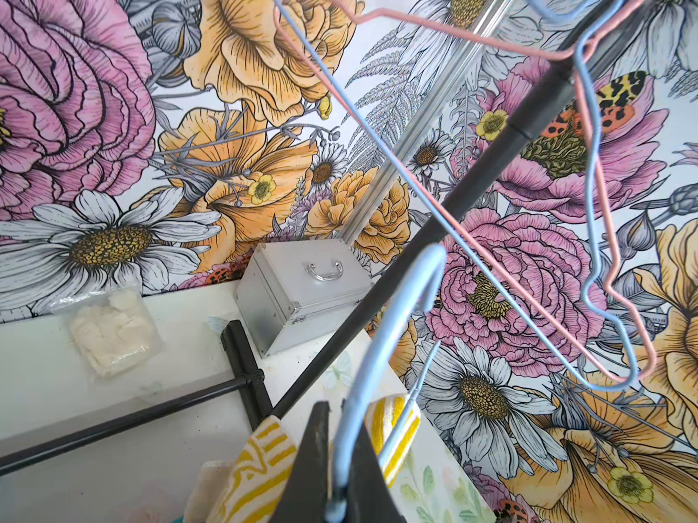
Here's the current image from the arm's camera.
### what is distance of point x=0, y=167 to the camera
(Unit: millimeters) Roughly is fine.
301 mm or so.

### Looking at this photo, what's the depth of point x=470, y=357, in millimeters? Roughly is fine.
Somewhere near 707 mm.

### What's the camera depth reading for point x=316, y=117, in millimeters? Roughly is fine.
521 mm, roughly.

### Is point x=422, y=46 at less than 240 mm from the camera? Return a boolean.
false

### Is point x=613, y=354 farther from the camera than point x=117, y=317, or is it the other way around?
Point x=613, y=354 is deeper.

